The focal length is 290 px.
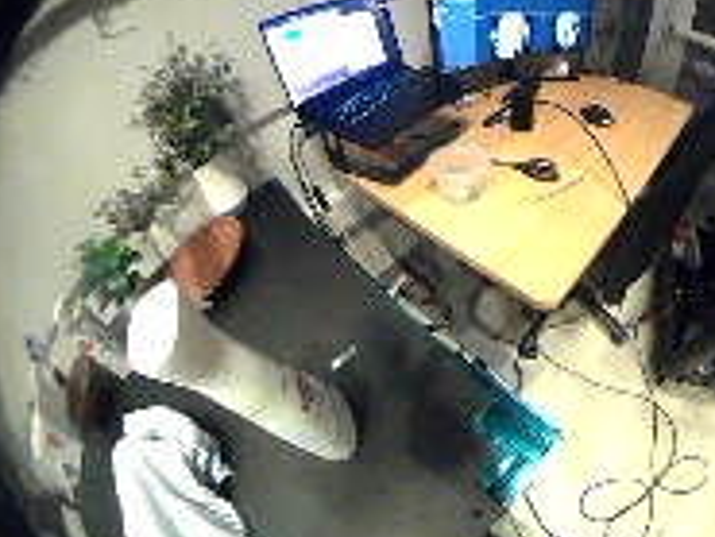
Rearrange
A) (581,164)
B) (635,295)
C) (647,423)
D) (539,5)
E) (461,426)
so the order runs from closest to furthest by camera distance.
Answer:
(461,426) < (581,164) < (647,423) < (539,5) < (635,295)

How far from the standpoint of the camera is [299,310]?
0.500 m

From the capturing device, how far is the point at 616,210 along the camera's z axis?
38.7 cm

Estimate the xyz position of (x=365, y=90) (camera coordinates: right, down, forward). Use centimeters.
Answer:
(-1.4, -44.4, 69.5)

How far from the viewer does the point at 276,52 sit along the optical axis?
577 millimetres

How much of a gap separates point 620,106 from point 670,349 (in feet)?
3.037

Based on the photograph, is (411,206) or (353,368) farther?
(411,206)

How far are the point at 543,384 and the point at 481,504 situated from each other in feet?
2.913

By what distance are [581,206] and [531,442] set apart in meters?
0.432

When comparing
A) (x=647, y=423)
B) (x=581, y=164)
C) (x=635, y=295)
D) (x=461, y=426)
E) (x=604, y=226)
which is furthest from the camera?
(x=635, y=295)

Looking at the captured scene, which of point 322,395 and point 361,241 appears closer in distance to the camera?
point 322,395

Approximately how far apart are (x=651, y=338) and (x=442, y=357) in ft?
3.692

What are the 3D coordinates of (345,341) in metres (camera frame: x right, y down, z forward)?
(-0.020, 0.103, 0.427)

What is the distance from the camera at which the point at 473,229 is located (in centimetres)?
48.1

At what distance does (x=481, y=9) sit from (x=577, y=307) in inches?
48.47

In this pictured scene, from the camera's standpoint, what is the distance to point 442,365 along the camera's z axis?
0.347 meters

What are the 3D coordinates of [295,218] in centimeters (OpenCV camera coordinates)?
(-14.2, -10.9, 68.4)

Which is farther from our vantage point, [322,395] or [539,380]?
[539,380]

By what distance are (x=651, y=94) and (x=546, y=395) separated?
1.380m

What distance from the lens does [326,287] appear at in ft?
1.672

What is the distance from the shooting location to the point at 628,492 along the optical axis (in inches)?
20.28

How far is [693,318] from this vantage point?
516 millimetres

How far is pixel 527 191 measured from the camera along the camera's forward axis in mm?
498
